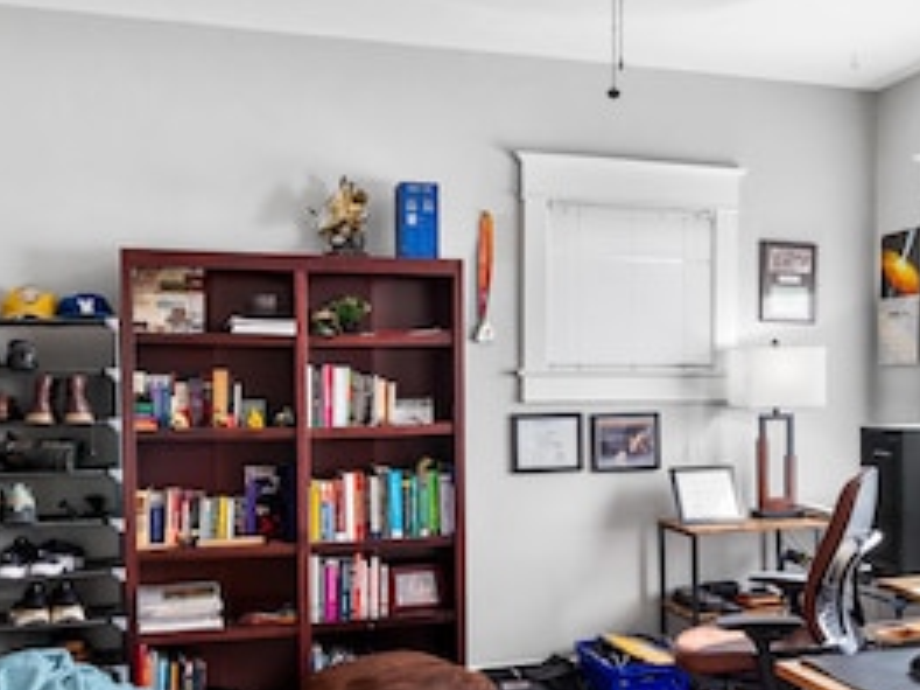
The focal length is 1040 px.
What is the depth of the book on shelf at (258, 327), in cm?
391.0
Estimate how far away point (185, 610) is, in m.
3.854
